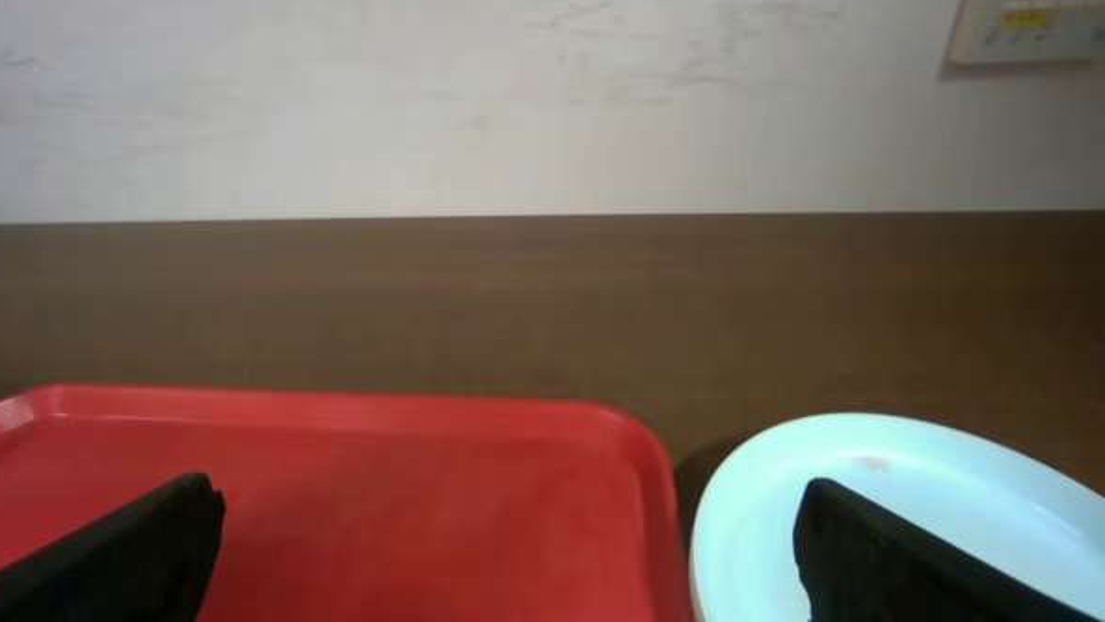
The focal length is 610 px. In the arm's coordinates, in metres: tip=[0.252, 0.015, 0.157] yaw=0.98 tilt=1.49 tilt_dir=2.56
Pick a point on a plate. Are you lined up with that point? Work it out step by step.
Plate: pixel (1007, 509)
Spot straight below the gripper: below the picture
Gap right in the picture ≈ 0.217 m
Gap up in the picture ≈ 0.120 m
Picture right, in the arm's axes = (cos(yaw), sin(yaw)) = (cos(0.98), sin(0.98)) = (0.557, 0.830)
Picture up, in the arm's axes = (-sin(yaw), cos(yaw)) = (-0.830, 0.557)
Move = gap right × picture right + gap up × picture up = 0.217 × (0.557, 0.830) + 0.120 × (-0.830, 0.557) = (0.021, 0.247) m
New position = tip + move = (0.252, 0.015) + (0.021, 0.247) = (0.273, 0.262) m
Length of the move = √(0.021² + 0.247²) = 0.248 m
Lined up (within 0.02 m)? 0.248 ≥ 0.02, so no
